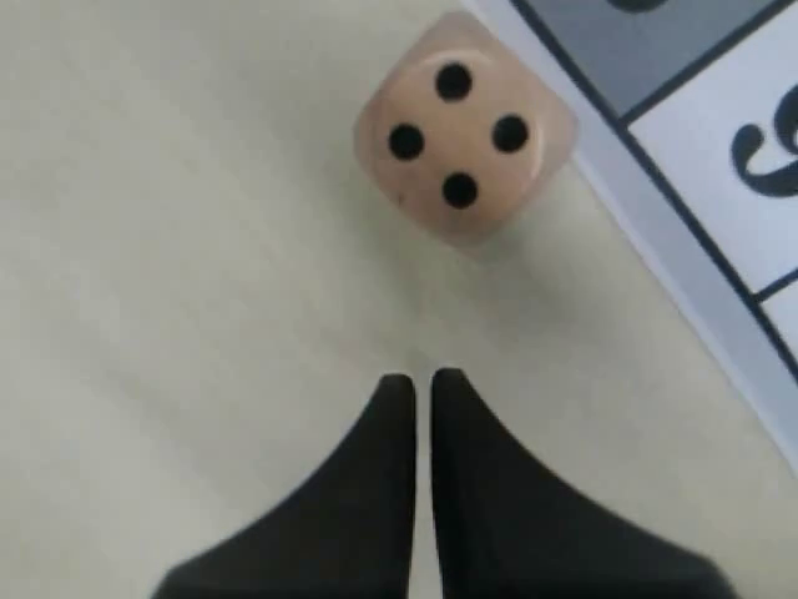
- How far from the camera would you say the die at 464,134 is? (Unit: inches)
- 3.8 in
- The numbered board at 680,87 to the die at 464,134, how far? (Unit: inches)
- 1.9 in
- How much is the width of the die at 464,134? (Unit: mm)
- 30 mm
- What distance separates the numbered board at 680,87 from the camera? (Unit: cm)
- 11.6 cm
